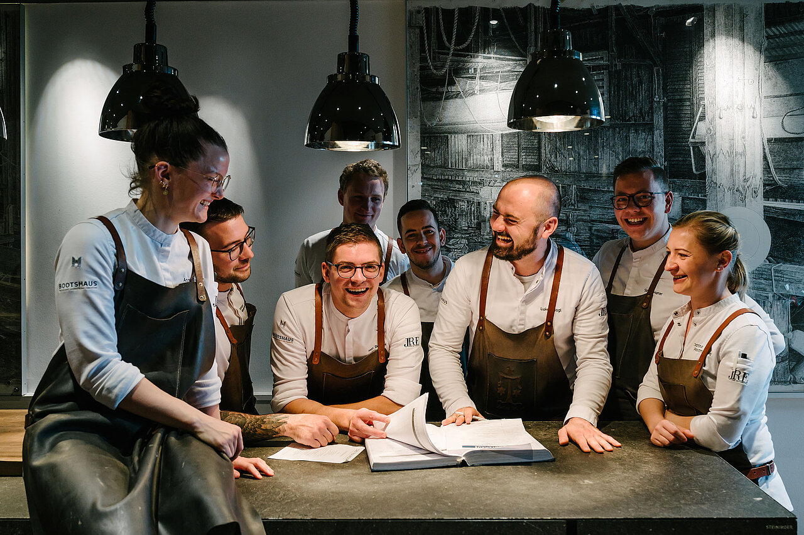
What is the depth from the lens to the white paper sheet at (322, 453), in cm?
195.1
